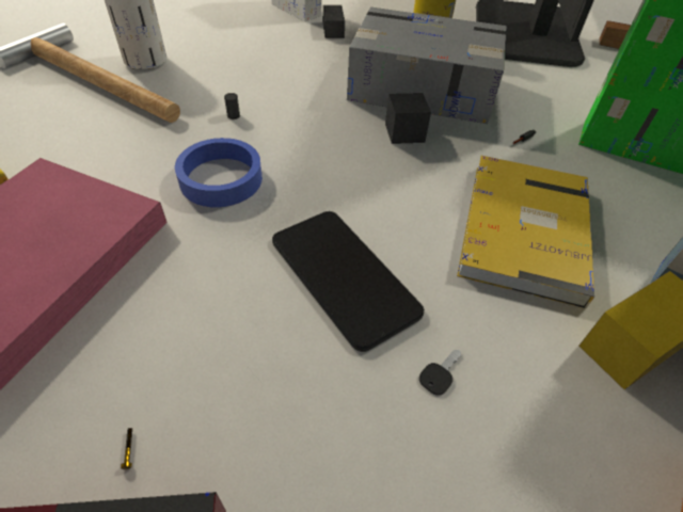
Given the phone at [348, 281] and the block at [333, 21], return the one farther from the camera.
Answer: the block
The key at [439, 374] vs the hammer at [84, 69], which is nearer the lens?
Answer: the key
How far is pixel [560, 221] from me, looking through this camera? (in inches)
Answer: 19.8 inches
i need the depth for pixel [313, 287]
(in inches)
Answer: 17.6 inches
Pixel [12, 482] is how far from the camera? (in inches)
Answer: 13.2 inches
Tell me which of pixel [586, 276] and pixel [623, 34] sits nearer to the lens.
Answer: pixel [586, 276]
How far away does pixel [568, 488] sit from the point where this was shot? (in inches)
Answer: 13.7 inches
